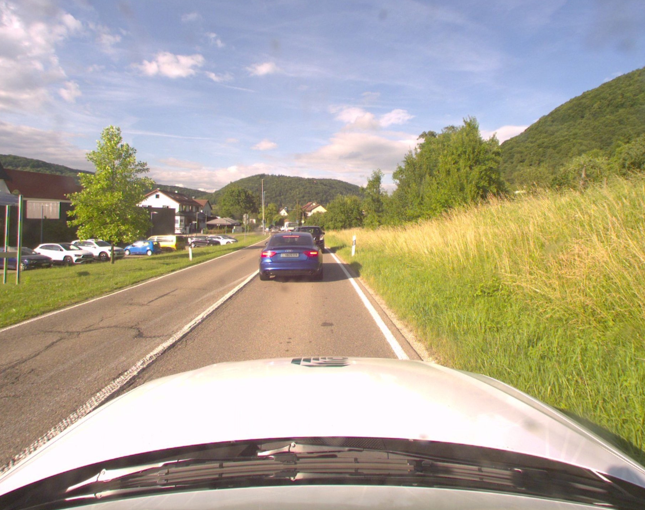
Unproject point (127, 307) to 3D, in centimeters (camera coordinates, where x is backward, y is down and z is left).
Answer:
(-677, 99, 379)

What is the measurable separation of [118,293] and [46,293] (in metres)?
3.27

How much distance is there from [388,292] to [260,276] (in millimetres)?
3921

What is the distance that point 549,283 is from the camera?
553 cm

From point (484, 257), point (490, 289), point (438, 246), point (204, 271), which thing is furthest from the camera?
point (204, 271)

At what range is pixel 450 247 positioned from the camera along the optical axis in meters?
9.67

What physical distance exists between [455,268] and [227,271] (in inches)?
292

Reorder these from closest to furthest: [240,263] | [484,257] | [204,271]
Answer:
[484,257]
[204,271]
[240,263]

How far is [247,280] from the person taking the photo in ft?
33.3

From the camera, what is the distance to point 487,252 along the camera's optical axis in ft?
28.3

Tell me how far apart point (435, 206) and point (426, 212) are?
2228 millimetres

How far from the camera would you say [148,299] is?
7.42m

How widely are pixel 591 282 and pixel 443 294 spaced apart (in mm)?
2375

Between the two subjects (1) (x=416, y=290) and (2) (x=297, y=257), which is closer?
(1) (x=416, y=290)

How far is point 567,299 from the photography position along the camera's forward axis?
4.92m

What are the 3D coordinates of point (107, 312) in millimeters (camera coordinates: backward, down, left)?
(-6388, 1019, 3942)

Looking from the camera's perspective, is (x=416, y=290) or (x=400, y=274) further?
(x=400, y=274)

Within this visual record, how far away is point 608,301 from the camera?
4.33m

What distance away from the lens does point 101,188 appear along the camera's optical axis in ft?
65.8

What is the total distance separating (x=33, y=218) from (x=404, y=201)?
40.4 metres

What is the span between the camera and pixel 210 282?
9816 mm

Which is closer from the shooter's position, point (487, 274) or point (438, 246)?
point (487, 274)

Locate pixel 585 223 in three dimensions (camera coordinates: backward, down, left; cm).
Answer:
(-783, -71, -584)
